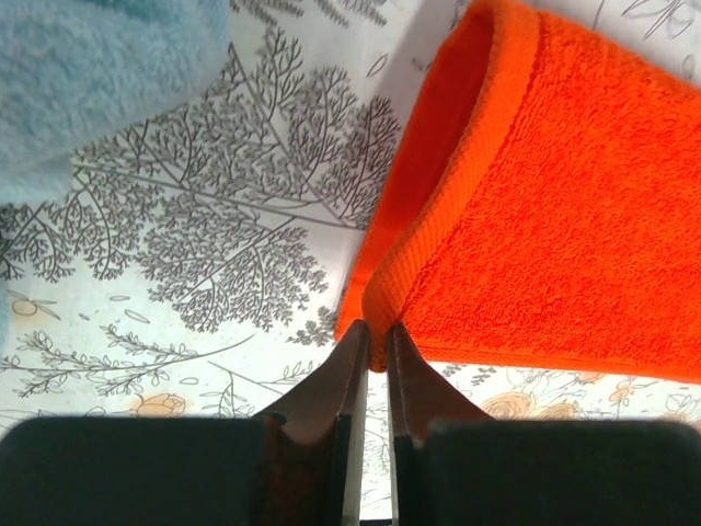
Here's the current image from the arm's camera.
Let me know the depth of the spot at column 348, row 145.
Answer:
~14.6 centimetres.
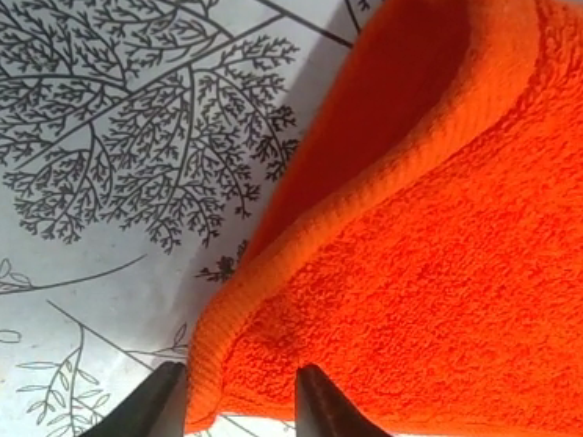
Let me know the depth of the spot at column 80, row 8.
Answer:
~10.4 centimetres.
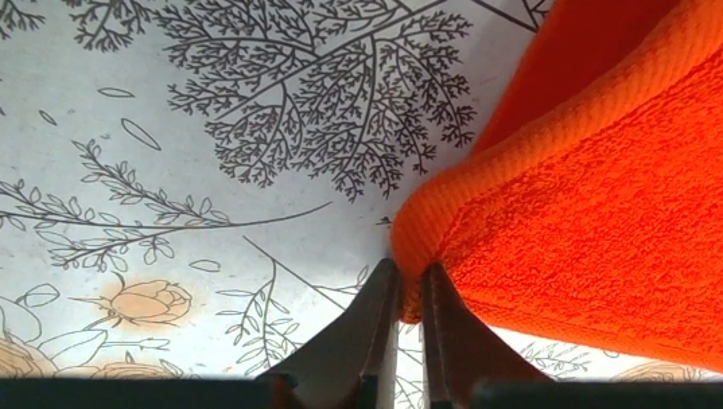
Let me know the depth of the spot at column 372, row 162.
Answer:
~12.7 centimetres.
